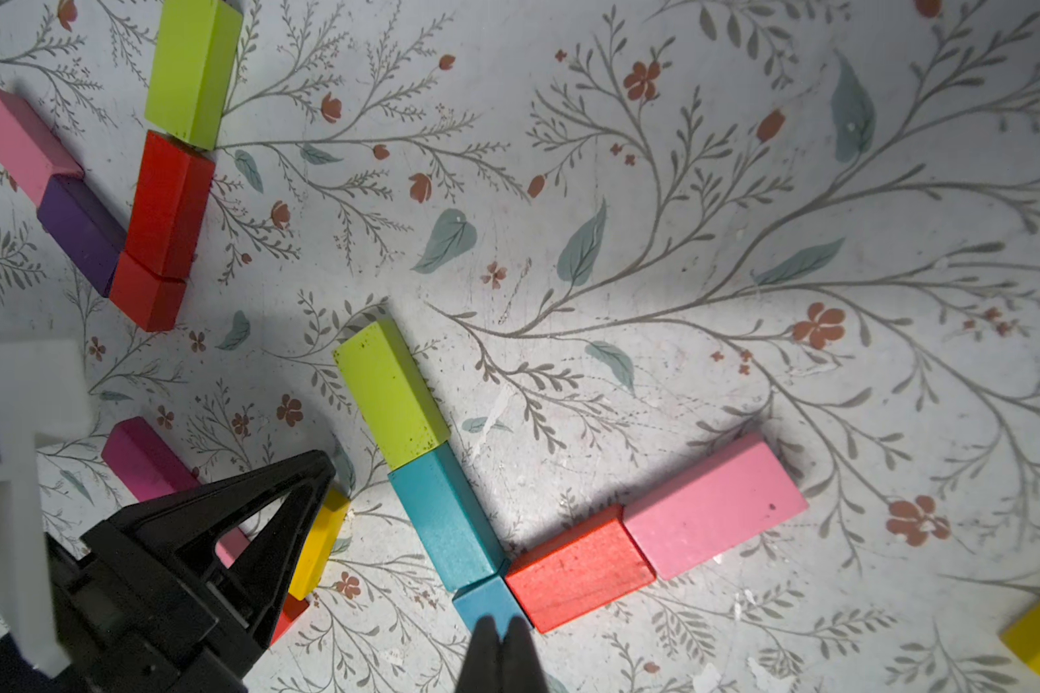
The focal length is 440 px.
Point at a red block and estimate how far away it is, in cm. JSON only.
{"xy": [578, 568], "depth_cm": 18.9}
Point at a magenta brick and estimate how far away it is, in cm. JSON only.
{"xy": [144, 459], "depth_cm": 25.7}
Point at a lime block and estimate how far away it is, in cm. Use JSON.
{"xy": [390, 393], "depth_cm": 20.2}
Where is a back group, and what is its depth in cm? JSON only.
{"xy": [165, 205], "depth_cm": 22.2}
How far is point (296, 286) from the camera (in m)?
0.225
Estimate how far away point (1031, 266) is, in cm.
14.2
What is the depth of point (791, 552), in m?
0.177
